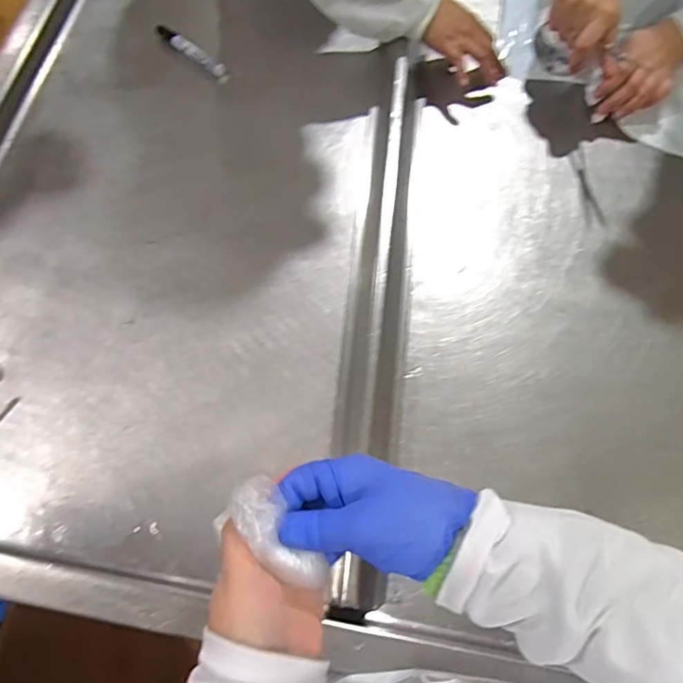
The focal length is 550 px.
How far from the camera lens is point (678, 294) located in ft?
2.12

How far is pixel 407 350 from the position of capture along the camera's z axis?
623 mm

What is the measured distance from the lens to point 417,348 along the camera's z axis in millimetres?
623

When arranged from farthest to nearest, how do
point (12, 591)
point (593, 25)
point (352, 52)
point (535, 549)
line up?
point (352, 52) → point (593, 25) → point (12, 591) → point (535, 549)

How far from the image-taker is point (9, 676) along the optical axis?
3.860 feet

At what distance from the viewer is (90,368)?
0.62m

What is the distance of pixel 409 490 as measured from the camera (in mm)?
310

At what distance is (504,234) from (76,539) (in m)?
0.59

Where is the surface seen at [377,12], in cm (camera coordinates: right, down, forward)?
(4.7, -42.4, 70.7)

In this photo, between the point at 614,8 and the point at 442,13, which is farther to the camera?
the point at 442,13

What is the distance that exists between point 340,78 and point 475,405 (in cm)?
52.2

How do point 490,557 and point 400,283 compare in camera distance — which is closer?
point 490,557

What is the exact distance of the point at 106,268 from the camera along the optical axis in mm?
665

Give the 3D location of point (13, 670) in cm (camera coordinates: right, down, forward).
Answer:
(-70.7, 71.0, 118.0)

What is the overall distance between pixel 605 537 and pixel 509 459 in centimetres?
29.6

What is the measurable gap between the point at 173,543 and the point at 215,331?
234 millimetres

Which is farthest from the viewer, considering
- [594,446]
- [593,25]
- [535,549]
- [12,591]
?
[593,25]

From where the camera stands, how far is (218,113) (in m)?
0.78

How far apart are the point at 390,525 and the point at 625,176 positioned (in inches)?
24.23

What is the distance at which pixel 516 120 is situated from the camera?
752mm

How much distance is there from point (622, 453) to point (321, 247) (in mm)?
410

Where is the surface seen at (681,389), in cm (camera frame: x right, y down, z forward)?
(36.7, 5.2, 59.1)

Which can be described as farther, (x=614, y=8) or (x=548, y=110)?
(x=548, y=110)
